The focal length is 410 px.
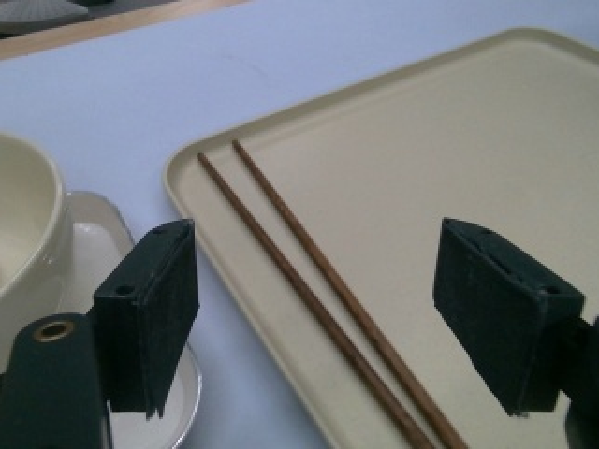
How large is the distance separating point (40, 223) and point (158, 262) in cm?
13.3

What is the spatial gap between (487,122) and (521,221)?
9.7cm

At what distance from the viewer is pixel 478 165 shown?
270mm

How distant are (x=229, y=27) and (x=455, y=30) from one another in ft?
0.73

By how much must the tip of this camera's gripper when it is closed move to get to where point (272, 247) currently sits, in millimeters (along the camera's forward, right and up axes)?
(95, -17, -5)

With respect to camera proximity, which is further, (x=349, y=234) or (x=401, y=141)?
(x=401, y=141)

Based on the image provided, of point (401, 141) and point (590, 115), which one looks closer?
point (401, 141)

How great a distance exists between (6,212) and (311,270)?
14.9cm

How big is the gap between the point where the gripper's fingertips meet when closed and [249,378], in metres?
0.09

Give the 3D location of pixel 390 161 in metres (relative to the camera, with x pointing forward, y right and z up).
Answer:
(0.268, 0.058, 0.041)

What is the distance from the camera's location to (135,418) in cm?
15.6

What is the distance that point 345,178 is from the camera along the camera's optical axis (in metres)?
0.25

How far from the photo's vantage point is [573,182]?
0.26 meters

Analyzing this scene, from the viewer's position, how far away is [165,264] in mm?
80

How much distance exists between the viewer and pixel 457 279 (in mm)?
94

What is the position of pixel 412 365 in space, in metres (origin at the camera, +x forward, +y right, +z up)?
(0.179, 0.049, -0.061)

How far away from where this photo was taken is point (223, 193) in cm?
23.7

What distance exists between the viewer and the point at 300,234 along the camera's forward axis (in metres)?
0.22

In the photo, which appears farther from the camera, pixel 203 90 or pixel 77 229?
pixel 203 90

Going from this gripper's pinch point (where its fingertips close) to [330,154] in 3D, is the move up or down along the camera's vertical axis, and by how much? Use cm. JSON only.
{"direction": "up", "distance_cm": 5.4}

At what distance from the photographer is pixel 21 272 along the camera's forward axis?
0.391 feet

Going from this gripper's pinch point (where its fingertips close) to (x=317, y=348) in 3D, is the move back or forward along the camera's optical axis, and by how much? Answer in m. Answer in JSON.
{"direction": "forward", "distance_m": 0.066}

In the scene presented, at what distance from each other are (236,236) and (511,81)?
0.27 meters

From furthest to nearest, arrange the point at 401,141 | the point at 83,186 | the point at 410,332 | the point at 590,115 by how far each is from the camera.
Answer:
1. the point at 590,115
2. the point at 401,141
3. the point at 83,186
4. the point at 410,332

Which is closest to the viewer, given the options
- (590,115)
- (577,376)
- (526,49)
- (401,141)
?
(577,376)

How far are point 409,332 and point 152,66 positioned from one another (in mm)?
293

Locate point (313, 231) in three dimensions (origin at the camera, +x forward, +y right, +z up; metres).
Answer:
(0.225, 0.007, -0.004)
